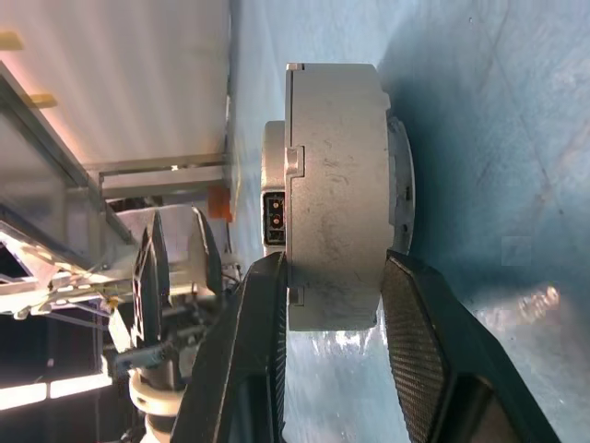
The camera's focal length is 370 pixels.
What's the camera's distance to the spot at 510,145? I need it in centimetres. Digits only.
8.4

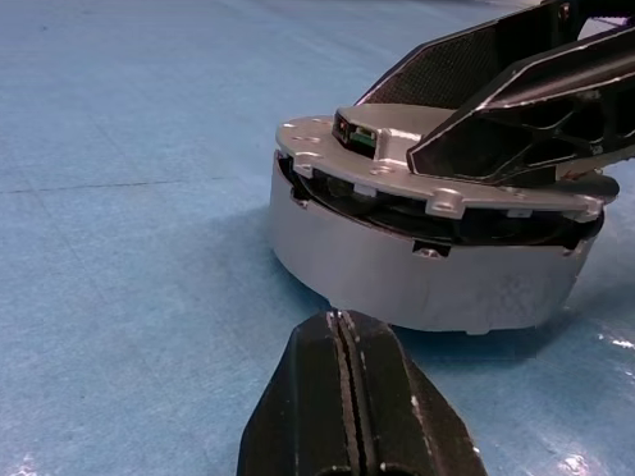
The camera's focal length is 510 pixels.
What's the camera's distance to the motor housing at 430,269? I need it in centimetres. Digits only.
12.1

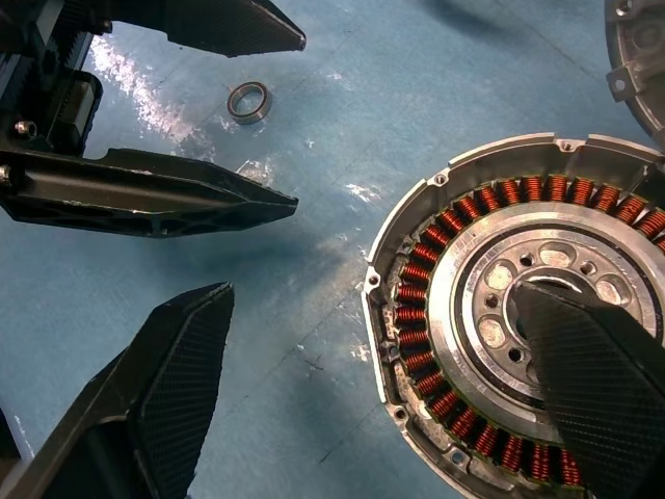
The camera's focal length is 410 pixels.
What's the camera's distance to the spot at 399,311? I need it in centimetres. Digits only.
12.1

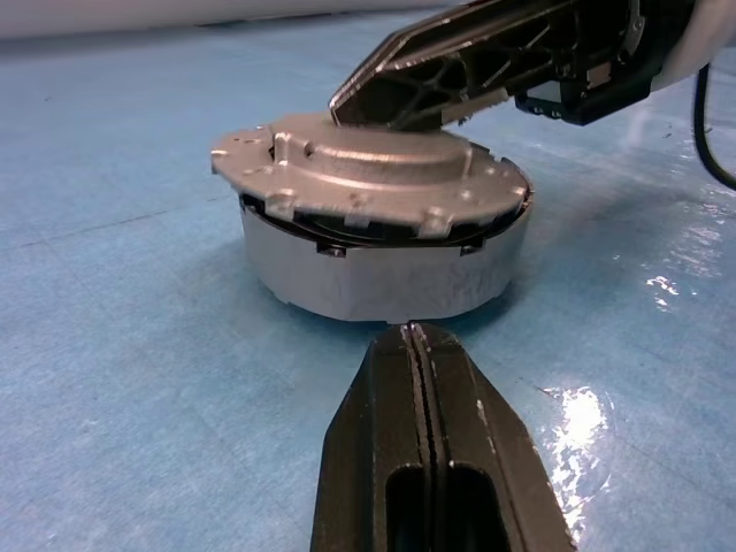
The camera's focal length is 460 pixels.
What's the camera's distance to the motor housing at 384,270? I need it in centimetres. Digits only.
11.4

